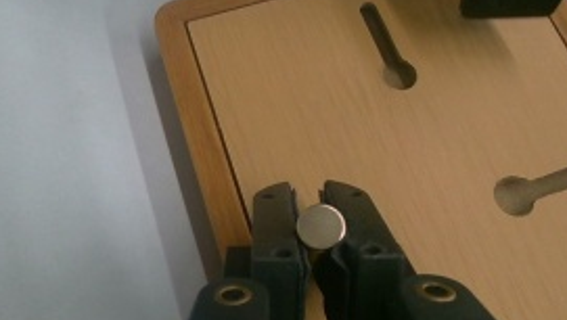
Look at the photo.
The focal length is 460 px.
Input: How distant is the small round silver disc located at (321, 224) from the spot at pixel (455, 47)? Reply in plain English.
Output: Straight-line distance, the spot at pixel (455, 47) to the small round silver disc located at (321, 224): 78 millimeters.
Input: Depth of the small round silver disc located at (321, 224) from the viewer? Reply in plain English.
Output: The z-distance from the camera to the small round silver disc located at (321, 224) is 80 millimeters.
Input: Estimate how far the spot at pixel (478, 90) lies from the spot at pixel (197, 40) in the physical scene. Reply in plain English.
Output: The actual distance between the spot at pixel (197, 40) and the spot at pixel (478, 90) is close to 70 millimeters.
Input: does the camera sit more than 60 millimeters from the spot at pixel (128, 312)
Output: Yes.
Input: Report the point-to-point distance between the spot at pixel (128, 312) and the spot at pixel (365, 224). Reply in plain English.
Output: The direct distance between the spot at pixel (128, 312) and the spot at pixel (365, 224) works out to 58 millimeters.
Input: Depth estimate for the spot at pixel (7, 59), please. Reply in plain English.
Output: The spot at pixel (7, 59) is at a depth of 107 millimeters.
